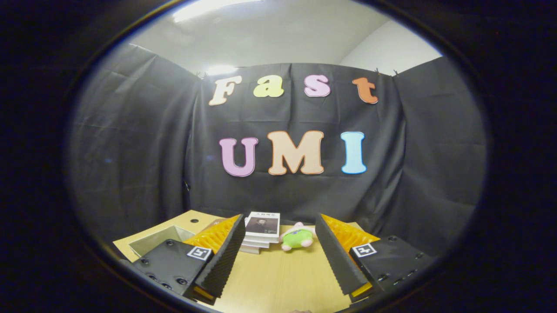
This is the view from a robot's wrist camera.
Operator: The small green plush toy @ (297, 238) nearer to the lens than the point at (389, 178)?
Robot: Yes
Operator: Depth of the point at (204, 123) from the viewer in m? Just the number.
Robot: 1.027
Operator: how far between the small green plush toy @ (297, 238) and the point at (383, 133)
Answer in m. Just the number.
Robot: 0.928
Operator: In this picture, how far from the camera is the point at (383, 133) in m? Just the number.
Robot: 0.807
Operator: Measure how far the point at (216, 87) and the point at (266, 261) are from each other. Answer in m. Just the number.
Robot: 1.492
Operator: What's the distance to the point at (197, 142) from the camera position in m? Just the number.
Robot: 1.011
Operator: From where this photo was taken, how far away is the point at (193, 194) in m? Just the number.
Robot: 0.968
Operator: Please identify which of the point at (216, 87) and the point at (266, 261) is nearest the camera.
Robot: point at (266, 261)
